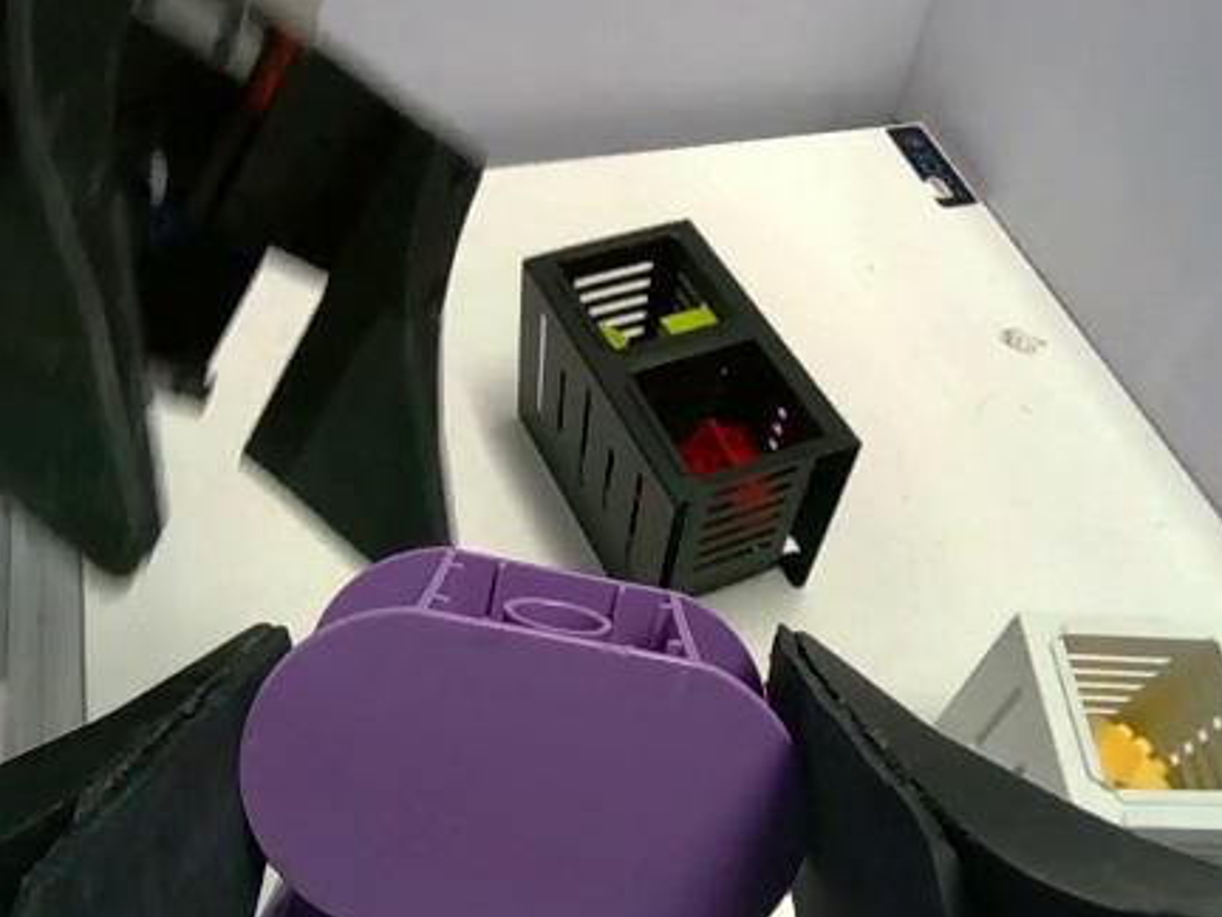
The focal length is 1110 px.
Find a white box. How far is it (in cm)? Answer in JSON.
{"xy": [1147, 717], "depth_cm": 54.3}
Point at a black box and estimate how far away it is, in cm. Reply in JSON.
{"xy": [680, 406], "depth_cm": 61.6}
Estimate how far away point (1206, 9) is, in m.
0.670
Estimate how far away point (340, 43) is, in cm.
81.8
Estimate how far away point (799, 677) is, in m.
0.131
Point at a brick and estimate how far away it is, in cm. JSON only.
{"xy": [521, 830], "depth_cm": 12.1}
